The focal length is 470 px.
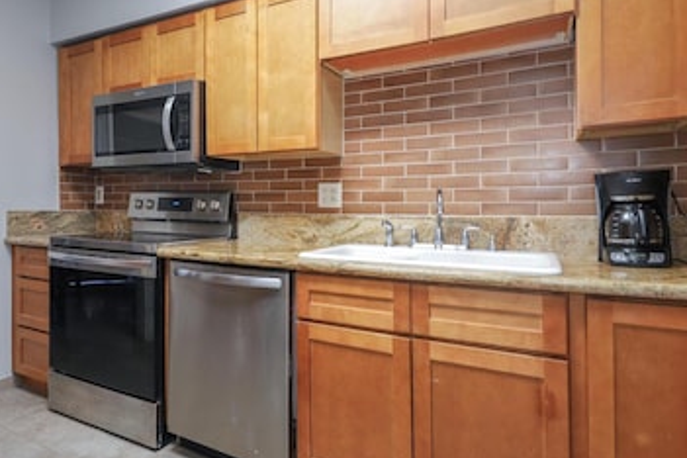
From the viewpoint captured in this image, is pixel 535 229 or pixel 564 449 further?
pixel 535 229

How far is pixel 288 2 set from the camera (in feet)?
6.43

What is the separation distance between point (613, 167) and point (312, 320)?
3.91ft

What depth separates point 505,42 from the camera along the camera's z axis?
6.09ft

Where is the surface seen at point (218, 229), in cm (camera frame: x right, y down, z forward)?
(-68, 0, 241)

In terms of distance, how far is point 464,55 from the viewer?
6.52 feet

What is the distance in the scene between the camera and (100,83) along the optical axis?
246 centimetres

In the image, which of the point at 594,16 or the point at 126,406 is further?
the point at 126,406

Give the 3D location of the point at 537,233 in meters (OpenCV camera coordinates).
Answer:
(0.68, 0.01, 1.94)

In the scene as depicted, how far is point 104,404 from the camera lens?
2055 mm

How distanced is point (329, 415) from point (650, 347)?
3.02 ft

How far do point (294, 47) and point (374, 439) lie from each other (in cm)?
152

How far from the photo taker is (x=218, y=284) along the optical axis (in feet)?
5.78

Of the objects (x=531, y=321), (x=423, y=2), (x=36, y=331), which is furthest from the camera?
(x=36, y=331)

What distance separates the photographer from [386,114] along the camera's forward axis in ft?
7.08

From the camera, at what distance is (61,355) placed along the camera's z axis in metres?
2.17

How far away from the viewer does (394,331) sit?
61.1 inches

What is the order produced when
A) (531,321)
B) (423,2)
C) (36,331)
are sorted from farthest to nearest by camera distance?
1. (36,331)
2. (423,2)
3. (531,321)

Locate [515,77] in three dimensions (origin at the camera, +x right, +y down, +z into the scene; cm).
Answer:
(64, -60, 196)

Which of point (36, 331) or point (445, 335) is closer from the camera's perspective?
point (445, 335)

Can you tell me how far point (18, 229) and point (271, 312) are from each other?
1.82 meters

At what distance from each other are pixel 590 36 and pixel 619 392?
3.39 ft

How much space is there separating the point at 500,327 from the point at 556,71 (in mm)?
1046
